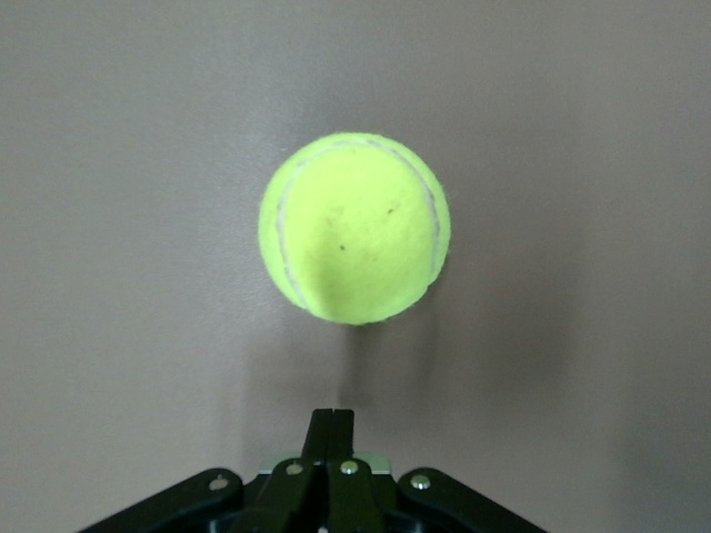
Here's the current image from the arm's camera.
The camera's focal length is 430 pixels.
Operator: Give me the width of the tennis ball, please. (in cm)
Robot: 6.5 cm
Operator: Find the depth of the tennis ball. (in cm)
Robot: 12.9 cm
